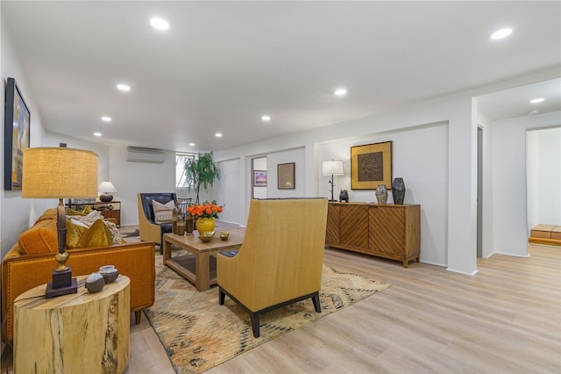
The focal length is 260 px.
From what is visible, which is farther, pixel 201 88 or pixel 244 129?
pixel 244 129

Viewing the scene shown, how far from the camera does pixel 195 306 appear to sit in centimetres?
244

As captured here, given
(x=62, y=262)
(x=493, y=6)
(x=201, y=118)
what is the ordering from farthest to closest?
(x=201, y=118)
(x=493, y=6)
(x=62, y=262)

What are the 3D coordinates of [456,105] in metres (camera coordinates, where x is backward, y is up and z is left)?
(-3.53, 1.11, -2.40)

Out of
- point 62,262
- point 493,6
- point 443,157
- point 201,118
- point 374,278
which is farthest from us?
point 201,118

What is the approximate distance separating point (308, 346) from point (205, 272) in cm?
142

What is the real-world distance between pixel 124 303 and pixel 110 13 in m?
2.04

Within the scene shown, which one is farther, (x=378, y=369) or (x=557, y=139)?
(x=557, y=139)

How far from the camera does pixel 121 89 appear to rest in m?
3.38

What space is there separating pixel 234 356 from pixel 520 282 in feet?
11.5

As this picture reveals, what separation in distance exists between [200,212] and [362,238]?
2586 millimetres

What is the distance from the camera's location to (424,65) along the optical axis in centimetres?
273

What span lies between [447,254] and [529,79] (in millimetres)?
2373

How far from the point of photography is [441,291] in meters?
2.87

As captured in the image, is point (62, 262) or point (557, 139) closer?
point (62, 262)

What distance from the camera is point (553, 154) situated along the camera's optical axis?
5.77m

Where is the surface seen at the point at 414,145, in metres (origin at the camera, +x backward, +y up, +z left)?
(-4.13, 0.67, -2.14)

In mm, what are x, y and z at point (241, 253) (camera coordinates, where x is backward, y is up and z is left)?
(-2008, -514, 303)

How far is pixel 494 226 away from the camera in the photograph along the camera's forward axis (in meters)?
4.56

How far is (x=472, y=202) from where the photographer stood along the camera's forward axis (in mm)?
3398

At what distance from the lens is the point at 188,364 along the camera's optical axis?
1.63 m

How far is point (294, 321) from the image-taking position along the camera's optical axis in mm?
2180

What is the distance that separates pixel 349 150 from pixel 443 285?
9.19ft
